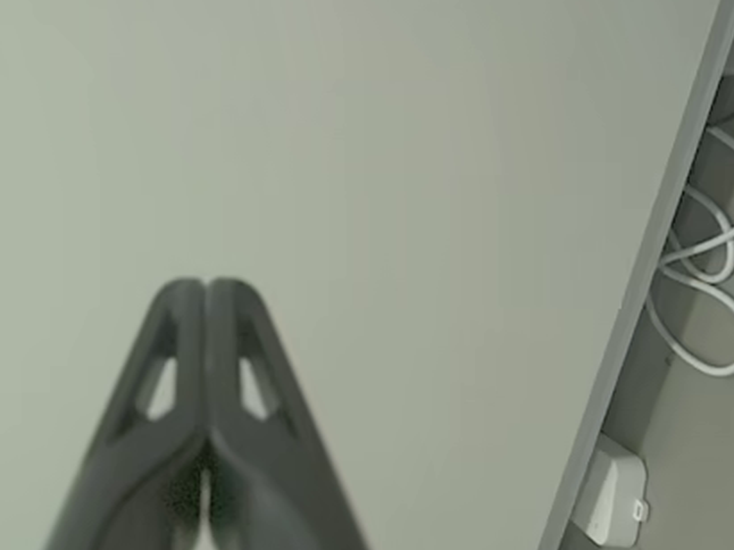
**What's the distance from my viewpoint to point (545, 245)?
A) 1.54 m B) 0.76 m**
B

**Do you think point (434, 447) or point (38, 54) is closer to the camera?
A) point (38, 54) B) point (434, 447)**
A

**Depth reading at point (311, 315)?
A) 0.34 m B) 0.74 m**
B

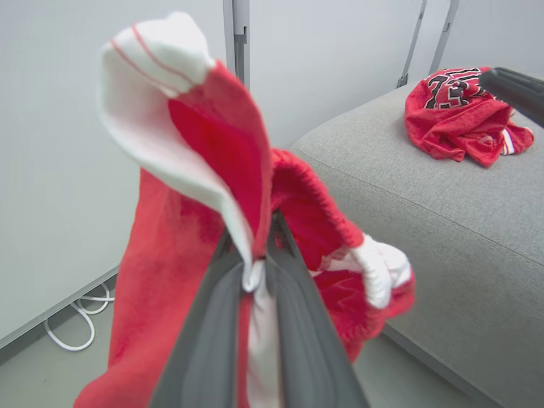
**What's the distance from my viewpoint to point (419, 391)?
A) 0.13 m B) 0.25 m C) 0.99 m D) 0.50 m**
D

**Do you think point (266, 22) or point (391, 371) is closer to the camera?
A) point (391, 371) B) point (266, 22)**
A

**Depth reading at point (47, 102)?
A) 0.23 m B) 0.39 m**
B

